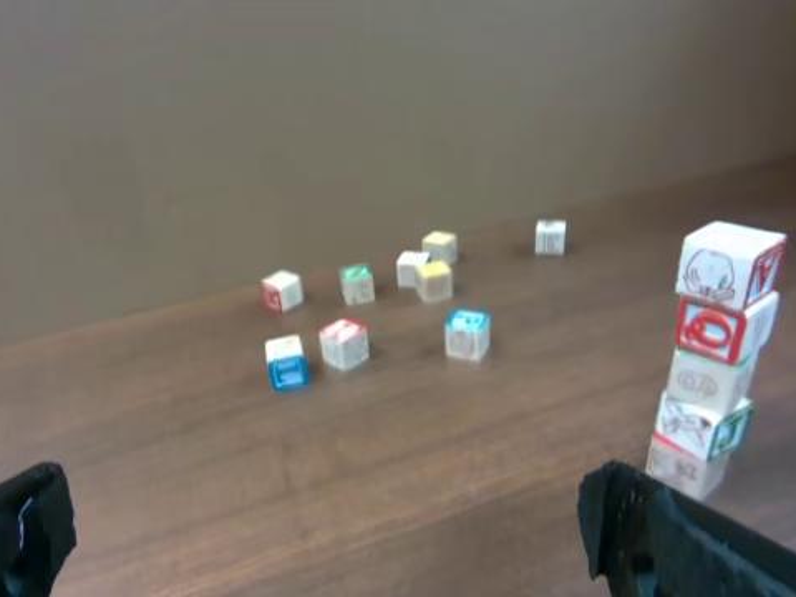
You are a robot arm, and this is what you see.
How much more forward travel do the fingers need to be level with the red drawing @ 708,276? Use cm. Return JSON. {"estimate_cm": 15.8}
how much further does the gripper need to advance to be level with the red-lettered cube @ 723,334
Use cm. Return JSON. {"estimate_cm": 14.9}
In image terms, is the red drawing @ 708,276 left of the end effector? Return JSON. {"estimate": false}
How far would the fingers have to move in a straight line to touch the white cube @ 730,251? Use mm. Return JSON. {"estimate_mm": 234}
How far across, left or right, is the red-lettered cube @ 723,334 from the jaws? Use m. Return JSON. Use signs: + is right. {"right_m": 0.184}
